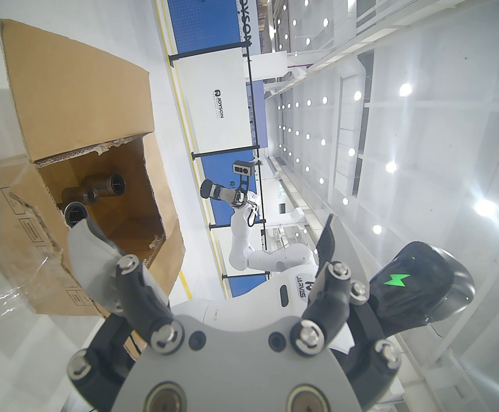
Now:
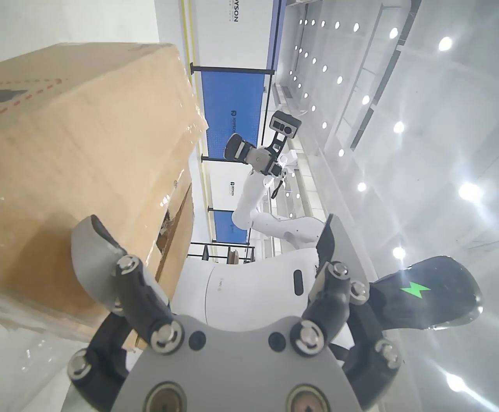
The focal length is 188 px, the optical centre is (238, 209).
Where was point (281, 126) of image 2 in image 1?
[240, 169]
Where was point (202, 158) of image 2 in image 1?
[210, 226]
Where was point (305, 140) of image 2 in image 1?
[308, 196]
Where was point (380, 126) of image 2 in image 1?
[373, 170]
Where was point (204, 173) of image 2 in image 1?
[214, 240]
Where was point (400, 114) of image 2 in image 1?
[387, 156]
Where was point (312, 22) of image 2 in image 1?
[288, 105]
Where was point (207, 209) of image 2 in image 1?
[221, 276]
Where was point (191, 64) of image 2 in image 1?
[192, 153]
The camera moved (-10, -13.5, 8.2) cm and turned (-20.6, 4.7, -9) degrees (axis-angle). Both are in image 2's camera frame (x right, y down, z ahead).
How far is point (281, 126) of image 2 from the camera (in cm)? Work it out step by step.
Match in image 1: (240, 169)
Lens distortion: small
Without the rotation = (240, 169) rotated by (20.6, -4.7, 9) degrees = (237, 89)
Parallax in x = 237 - 281 = -44 px
Pixels from centre = 237 - 238 = -1 px
Depth = (focal length · move right - pixels from centre · move ahead) / parallax = (188 · (-10) - (-1) · 8.2) / (-44) = (-1880 - (-8.2)) / (-44) = -1871.8 / (-44) = 42.5 cm
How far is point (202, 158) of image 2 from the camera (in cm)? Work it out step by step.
Match in image 1: (210, 226)
Lens distortion: small
Without the rotation = (210, 226) rotated by (20.6, -4.7, 9) degrees = (196, 151)
Parallax in y = 151 - 158 = -7 px, too small to triangulate
Estimated depth ≈ 346.2 cm
